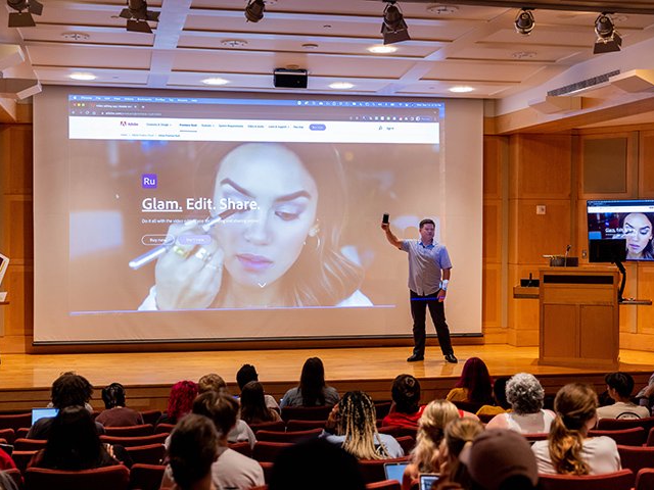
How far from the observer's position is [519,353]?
10302mm

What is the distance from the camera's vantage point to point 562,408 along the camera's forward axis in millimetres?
3457

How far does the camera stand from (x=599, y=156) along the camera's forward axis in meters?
11.1

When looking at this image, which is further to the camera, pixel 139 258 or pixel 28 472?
pixel 139 258

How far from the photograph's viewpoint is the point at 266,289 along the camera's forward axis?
34.6ft

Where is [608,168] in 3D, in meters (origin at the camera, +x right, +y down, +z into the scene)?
(3.61, -0.98, 11.07)

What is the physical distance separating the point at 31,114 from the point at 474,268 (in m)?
5.78

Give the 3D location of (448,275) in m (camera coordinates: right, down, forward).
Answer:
(1.26, 0.31, 8.95)

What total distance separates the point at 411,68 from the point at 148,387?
4.25m

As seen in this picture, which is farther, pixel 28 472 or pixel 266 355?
pixel 266 355

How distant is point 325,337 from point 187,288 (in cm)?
180

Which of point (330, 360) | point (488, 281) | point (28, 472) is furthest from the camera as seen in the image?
point (488, 281)

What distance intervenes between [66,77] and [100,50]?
1457 millimetres

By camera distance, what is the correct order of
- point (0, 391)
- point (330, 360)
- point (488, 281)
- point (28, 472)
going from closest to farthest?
point (28, 472) < point (0, 391) < point (330, 360) < point (488, 281)

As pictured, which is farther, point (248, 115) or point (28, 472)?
point (248, 115)

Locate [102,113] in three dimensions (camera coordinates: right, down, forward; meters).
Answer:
(-2.65, -1.55, 10.15)

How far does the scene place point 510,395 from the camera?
15.0 ft

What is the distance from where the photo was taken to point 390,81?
9.80 m

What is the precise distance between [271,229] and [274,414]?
531cm

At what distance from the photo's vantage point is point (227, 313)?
34.3ft

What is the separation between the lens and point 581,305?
877 centimetres

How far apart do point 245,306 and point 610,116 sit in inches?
187

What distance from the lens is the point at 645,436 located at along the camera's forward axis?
476cm
